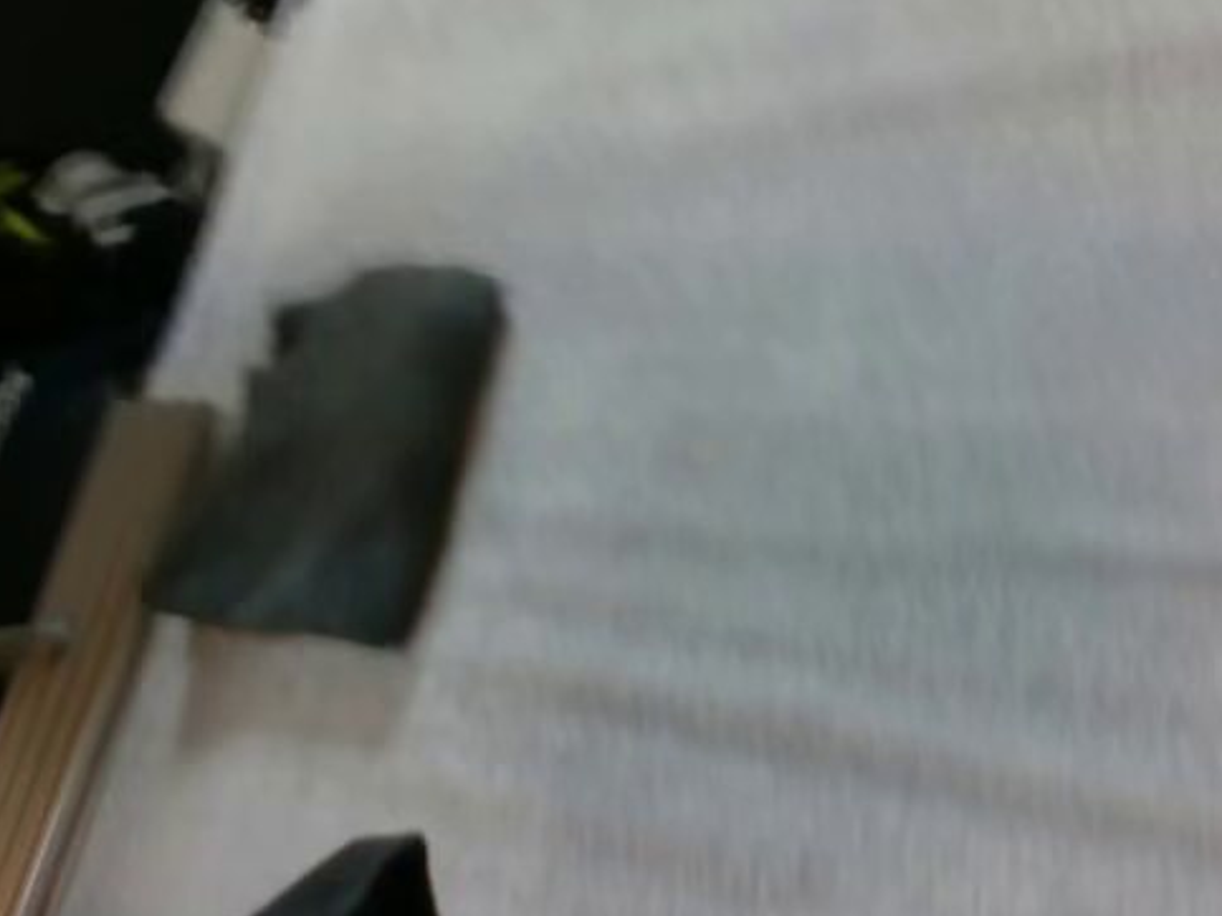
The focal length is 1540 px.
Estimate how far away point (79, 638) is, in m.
0.712
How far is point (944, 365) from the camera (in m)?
0.500
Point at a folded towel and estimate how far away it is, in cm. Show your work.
Position in the image: (337, 451)
Edges: (273, 632), (395, 267)
Size in the image = √((395 − 273)² + (632 − 267)²) = 385 px
True size ≈ 16.9 cm
Distance = focal length × true size / size in the image = 1540 × 16.9 / 385 = 67.6 cm
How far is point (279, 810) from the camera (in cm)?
59.9
